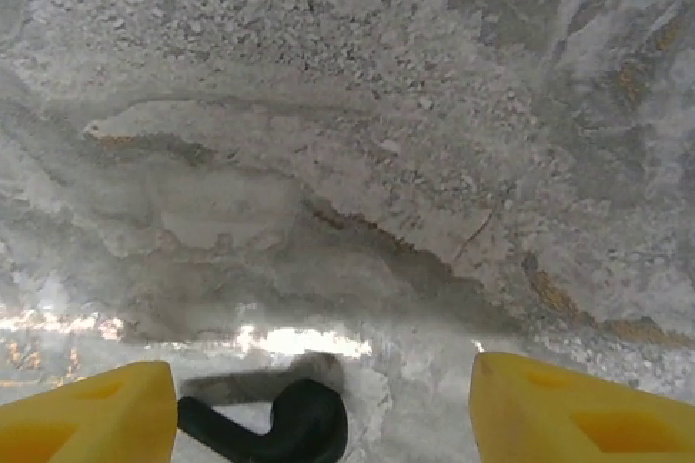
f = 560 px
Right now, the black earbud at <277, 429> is 1.6 cm from the gripper tips.
